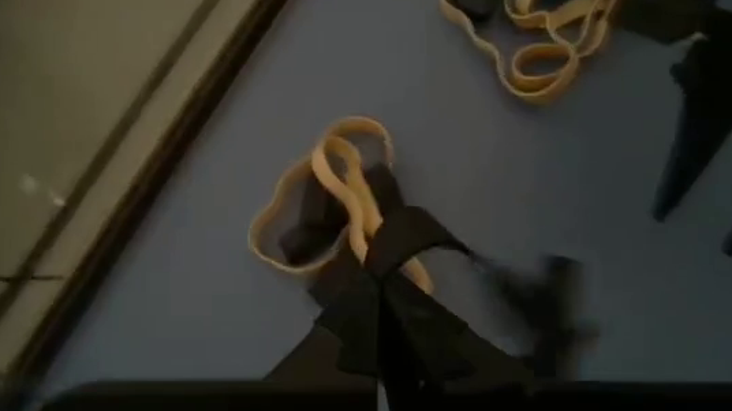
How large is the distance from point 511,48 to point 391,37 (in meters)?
0.102

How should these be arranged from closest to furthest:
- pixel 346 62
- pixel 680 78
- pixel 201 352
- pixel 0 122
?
pixel 680 78, pixel 201 352, pixel 346 62, pixel 0 122

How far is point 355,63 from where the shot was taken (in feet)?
1.294

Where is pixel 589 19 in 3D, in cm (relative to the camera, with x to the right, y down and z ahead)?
(17.5, -14.6, 35.9)

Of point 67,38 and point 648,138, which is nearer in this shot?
point 648,138

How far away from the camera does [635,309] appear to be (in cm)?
28.7

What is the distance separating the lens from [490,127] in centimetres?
34.9

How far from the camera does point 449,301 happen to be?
0.308 m

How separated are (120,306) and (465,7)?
385 millimetres

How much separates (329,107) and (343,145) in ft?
0.166

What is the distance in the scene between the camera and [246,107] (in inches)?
15.72

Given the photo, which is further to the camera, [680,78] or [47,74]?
[47,74]

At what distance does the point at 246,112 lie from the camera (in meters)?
0.397

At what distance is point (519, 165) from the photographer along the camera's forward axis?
1.096 ft

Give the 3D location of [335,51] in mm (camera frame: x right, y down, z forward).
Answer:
(-29, -140, 404)

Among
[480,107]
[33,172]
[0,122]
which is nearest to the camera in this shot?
[480,107]

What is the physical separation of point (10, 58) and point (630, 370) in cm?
218.3

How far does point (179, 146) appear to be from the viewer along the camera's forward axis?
1.267 feet

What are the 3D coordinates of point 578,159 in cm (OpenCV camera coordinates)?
(15.3, -3.3, 32.8)

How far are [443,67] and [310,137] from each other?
125 millimetres

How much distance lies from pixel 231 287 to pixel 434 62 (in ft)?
0.820

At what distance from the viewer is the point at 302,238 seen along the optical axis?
1.085ft

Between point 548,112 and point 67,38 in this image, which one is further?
point 67,38
